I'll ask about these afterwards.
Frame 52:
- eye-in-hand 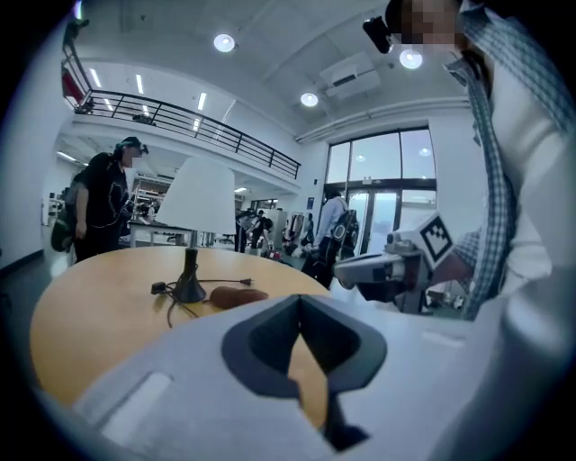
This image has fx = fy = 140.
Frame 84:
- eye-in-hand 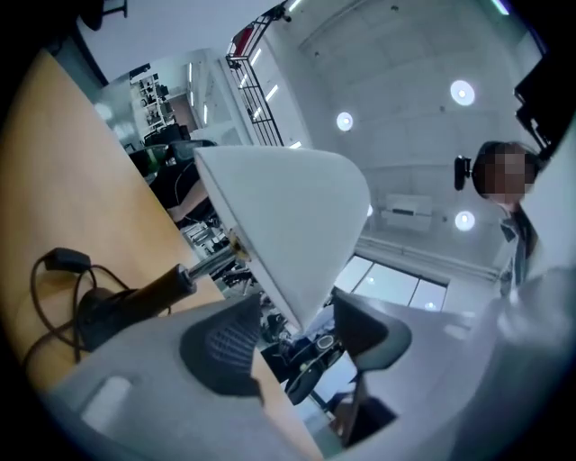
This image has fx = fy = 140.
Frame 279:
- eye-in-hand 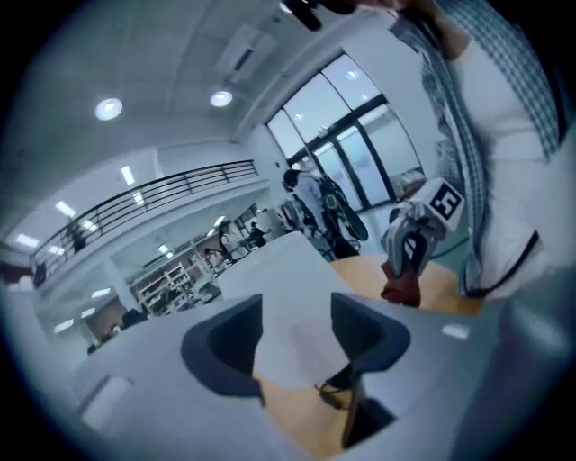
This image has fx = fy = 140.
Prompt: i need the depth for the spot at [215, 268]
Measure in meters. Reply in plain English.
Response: I'd estimate 3.77 m.

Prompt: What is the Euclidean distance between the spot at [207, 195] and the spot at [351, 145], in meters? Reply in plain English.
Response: Close to 3.83 m.

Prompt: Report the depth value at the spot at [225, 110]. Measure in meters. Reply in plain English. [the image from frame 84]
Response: Depth: 2.39 m.

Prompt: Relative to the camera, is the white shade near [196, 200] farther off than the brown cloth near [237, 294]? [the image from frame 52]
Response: nope

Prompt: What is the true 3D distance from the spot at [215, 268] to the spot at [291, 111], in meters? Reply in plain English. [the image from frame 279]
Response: Roughly 5.26 m.

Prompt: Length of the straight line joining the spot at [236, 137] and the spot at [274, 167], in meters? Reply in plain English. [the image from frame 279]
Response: Best guess: 1.79 m.

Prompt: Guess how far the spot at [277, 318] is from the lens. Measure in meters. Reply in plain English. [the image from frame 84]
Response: Roughly 3.18 m.

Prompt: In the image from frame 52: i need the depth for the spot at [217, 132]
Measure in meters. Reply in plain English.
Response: 3.04 m, roughly.

